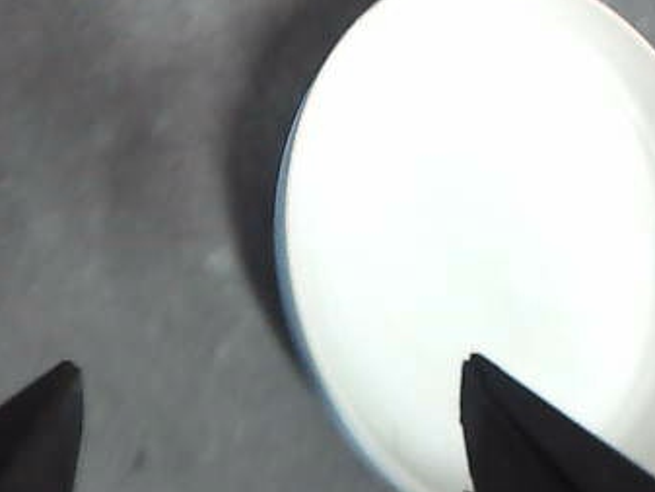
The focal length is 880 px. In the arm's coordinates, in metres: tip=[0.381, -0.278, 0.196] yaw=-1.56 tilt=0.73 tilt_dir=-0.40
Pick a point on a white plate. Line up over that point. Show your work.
White plate: pixel (504, 189)
Where the gripper would land: (101, 418)
Offset right in the picture: about 0.150 m
Offset up in the picture: about 0.085 m
Picture right, in the arm's axes = (cos(yaw), sin(yaw)) = (cos(-1.56), sin(-1.56)) = (0.011, -1.000)
Picture up, in the arm's axes = (-sin(yaw), cos(yaw)) = (1.000, 0.011)
Move = offset right * picture right + offset up * picture up = 0.150 * (0.011, -1.000) + 0.085 * (1.000, 0.011) = (0.087, -0.149) m
New position = tip + move = (0.381, -0.278) + (0.087, -0.149) = (0.468, -0.427) m
Distance to move = sqrt(0.087^2 + (-0.149)^2) = 0.173 m
Lined up already (within 0.02 m)? 0.173 >= 0.02, so no
